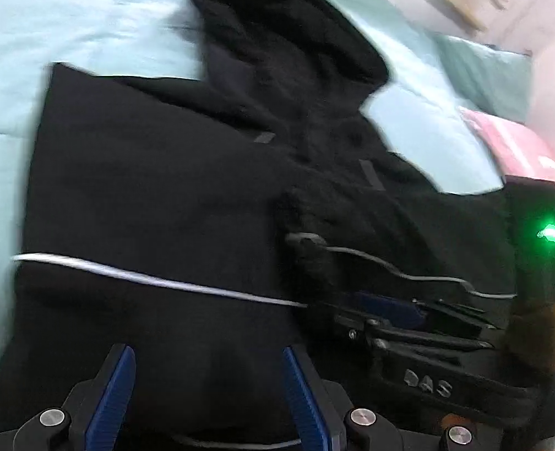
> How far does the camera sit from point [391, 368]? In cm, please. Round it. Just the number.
15
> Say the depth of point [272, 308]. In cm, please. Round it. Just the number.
21
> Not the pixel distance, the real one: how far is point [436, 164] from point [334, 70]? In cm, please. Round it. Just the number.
23
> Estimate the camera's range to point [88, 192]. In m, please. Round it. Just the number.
0.18
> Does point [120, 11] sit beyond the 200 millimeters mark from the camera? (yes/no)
Yes
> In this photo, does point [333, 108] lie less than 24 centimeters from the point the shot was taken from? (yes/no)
No
